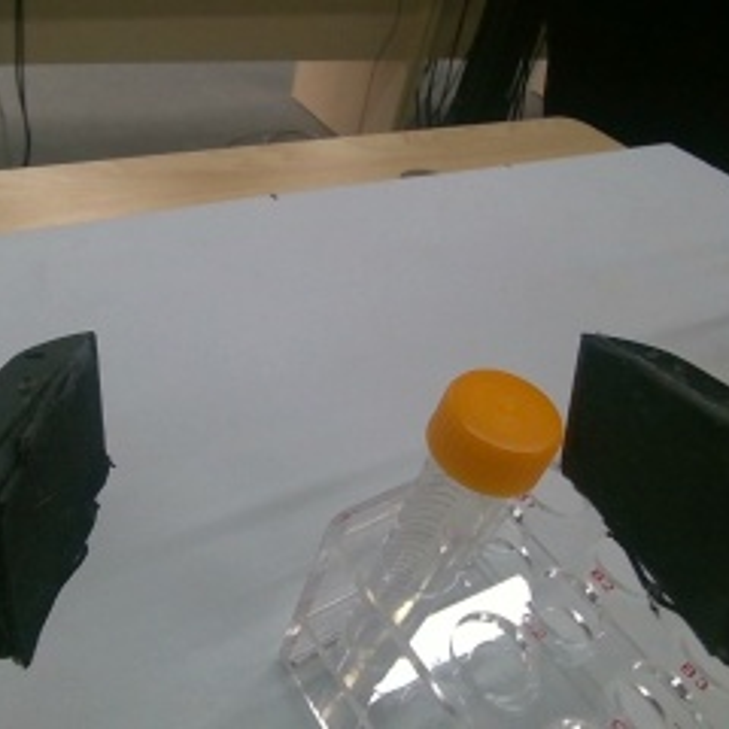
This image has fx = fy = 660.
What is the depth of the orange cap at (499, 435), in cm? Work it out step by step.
Physical span ≈ 1.9 cm
Endpoints: (438, 405), (547, 459)
Span in pixels = sqrt((547 - 438)^2 + (459 - 405)^2) = 122 px
Depth = focal length * physical span / span in pixels = 660 * 1.9 / 122 = 10.3 cm
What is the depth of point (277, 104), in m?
2.28
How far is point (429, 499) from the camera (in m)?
0.12
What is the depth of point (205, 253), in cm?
34.6
